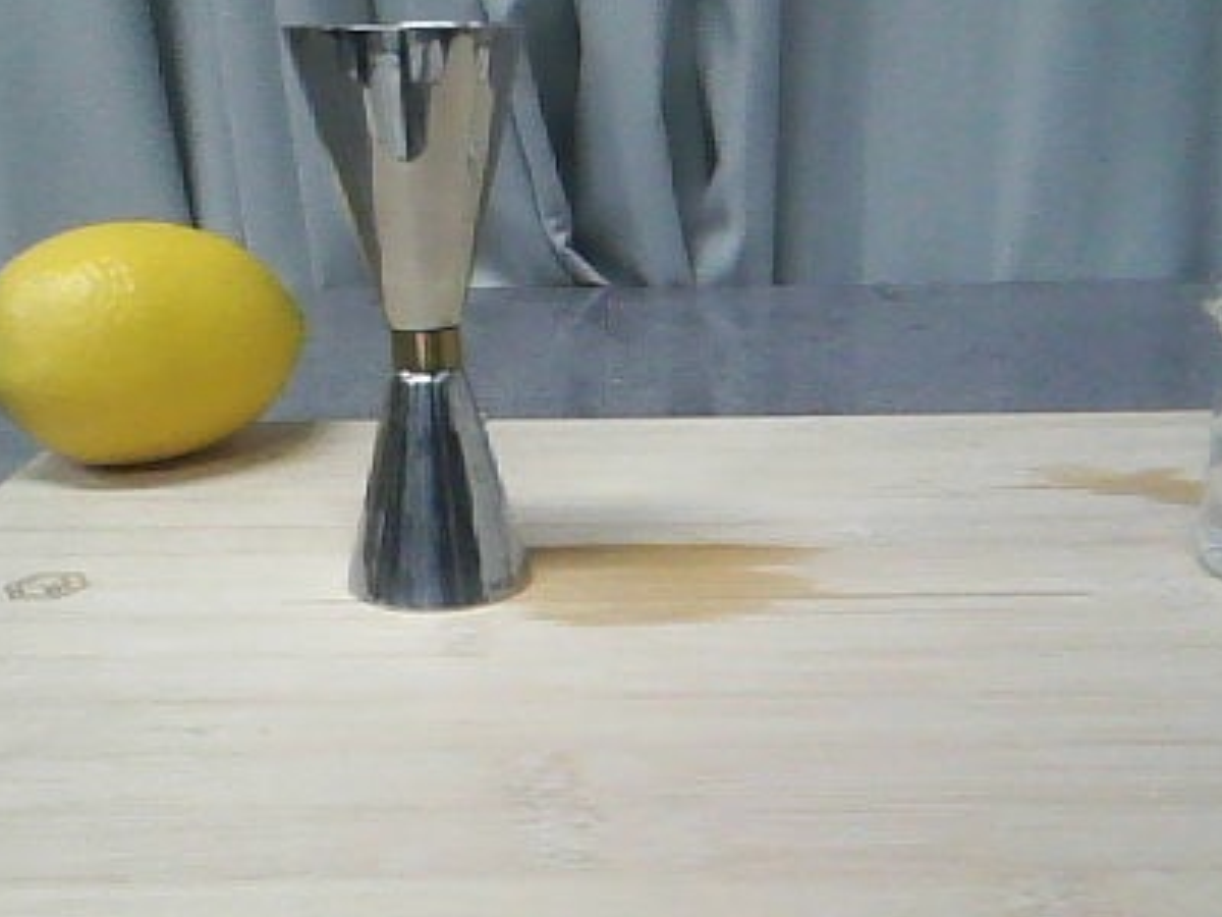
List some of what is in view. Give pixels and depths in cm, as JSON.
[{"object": "grey curtain", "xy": [661, 114], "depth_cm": 73.9}, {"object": "yellow lemon", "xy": [114, 343], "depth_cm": 37.7}]
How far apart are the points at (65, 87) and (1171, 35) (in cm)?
53.2
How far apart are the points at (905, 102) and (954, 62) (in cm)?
3.0
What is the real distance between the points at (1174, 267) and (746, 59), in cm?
24.5
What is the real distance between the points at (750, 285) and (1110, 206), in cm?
18.2
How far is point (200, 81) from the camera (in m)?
0.753
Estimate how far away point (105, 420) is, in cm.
38.0
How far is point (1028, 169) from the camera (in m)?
0.737
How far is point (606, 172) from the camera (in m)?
0.732
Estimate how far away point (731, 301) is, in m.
0.757
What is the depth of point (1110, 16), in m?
0.712
